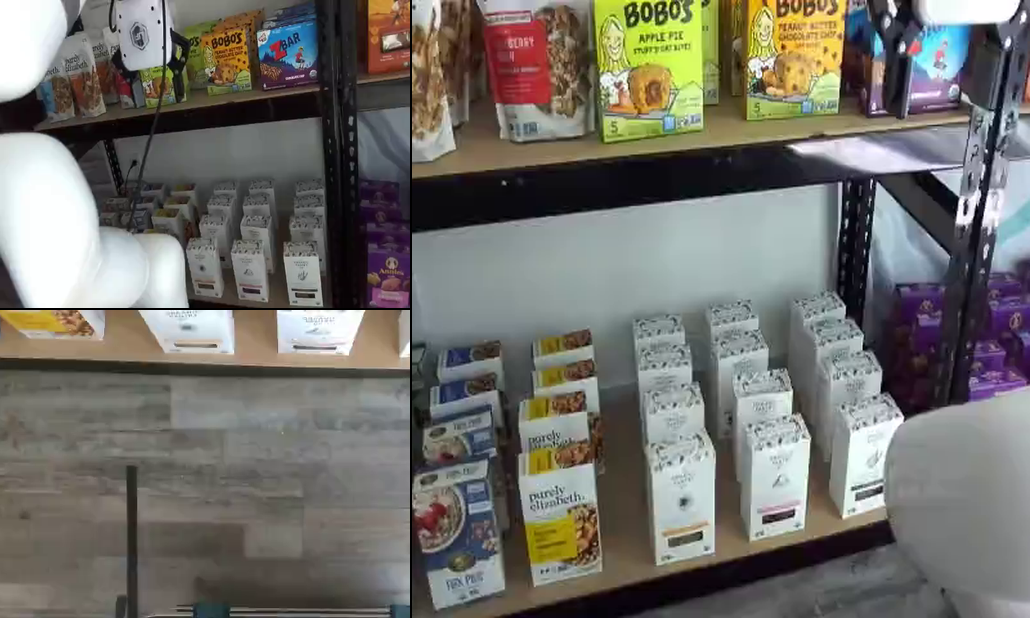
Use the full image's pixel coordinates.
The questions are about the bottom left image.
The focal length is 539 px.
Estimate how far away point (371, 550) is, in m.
0.988
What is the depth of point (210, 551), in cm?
99.6
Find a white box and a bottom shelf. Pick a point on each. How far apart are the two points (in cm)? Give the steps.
White box: at (197, 330), depth ≈ 82.2 cm
Bottom shelf: at (254, 355), depth ≈ 92.6 cm
Difference across the image ≈ 8.2 cm
Depth difference = 92.6 − 82.2 = 10.4 cm
Total distance = √(difference across the image² + depth difference²) = √(8.2² + 10.4²) = 13.2 cm
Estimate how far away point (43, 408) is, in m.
1.006
